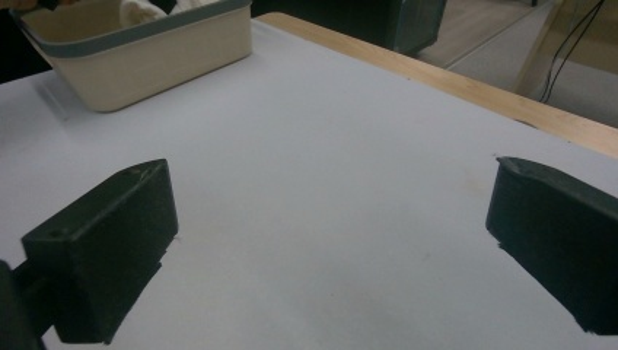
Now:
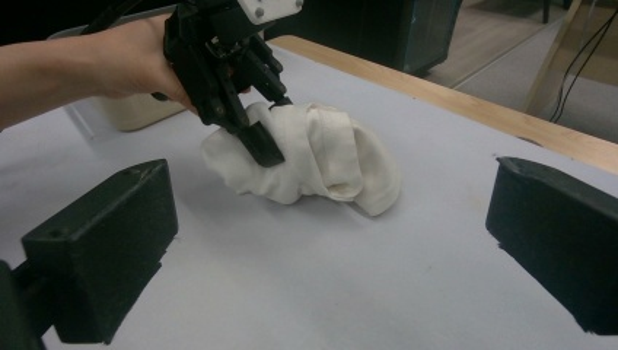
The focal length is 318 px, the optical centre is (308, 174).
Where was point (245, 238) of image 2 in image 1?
[234, 226]
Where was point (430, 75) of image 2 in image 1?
[421, 56]
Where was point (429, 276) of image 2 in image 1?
[427, 264]
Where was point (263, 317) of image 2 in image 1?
[254, 310]
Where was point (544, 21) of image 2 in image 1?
[533, 3]
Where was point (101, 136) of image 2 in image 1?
[76, 118]
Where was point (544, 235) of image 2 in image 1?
on the gripper
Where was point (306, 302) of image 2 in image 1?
[300, 293]
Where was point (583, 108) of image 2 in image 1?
[569, 92]
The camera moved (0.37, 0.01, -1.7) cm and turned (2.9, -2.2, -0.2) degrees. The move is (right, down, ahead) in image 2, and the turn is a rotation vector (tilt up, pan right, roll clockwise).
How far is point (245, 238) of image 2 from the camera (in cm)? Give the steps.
Same point in image 1: (234, 226)
Lens distortion: small
With the camera's turn undone = (234, 226) rotated by (-2.9, 2.2, 0.2) degrees = (246, 242)
Shift in y = 242 - 238 = 4 px, too small to triangulate
Depth ≈ 29.0 cm
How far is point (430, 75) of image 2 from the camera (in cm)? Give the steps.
Same point in image 1: (421, 56)
Lens distortion: small
With the camera's turn undone = (421, 56) rotated by (-2.9, 2.2, 0.2) degrees = (433, 73)
Shift in x = 433 - 430 = 3 px, too small to triangulate
Depth ≈ 212.4 cm
